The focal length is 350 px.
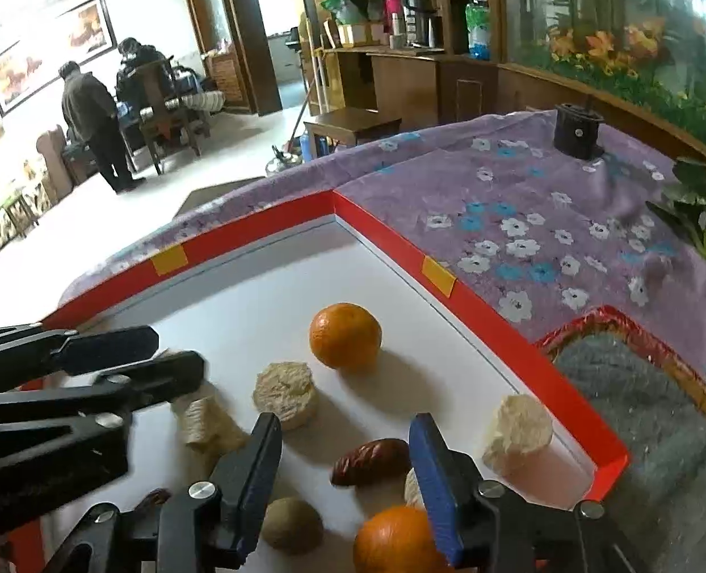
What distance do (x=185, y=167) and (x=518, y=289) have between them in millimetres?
2896

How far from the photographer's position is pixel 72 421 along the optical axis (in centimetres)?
6.7

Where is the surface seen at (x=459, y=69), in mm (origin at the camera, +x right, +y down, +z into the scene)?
(425, -884, 1164)

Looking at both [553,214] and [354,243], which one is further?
[553,214]

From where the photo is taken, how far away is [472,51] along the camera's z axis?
1127 millimetres

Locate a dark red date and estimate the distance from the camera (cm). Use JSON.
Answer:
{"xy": [370, 462], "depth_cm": 11.7}

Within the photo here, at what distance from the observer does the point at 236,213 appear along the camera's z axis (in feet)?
1.007

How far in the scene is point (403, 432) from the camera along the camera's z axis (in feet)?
0.456

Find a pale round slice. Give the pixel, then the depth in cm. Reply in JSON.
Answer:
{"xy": [287, 394], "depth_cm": 13.7}

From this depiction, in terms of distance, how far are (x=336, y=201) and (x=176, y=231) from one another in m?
0.151

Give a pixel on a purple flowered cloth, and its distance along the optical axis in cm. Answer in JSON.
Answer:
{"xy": [534, 203], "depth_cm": 28.0}

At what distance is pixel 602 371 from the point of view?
0.149 metres

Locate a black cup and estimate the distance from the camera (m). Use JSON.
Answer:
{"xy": [576, 130], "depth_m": 0.342}

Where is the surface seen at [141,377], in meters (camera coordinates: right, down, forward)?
(-0.080, 0.032, 0.111)

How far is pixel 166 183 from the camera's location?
7.686 ft

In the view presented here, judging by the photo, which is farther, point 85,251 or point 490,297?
point 85,251

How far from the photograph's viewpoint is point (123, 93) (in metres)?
2.095

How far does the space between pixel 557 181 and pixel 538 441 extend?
302 mm

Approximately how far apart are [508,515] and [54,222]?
153.06 inches

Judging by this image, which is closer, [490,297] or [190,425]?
[190,425]

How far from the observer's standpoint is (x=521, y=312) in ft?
0.636
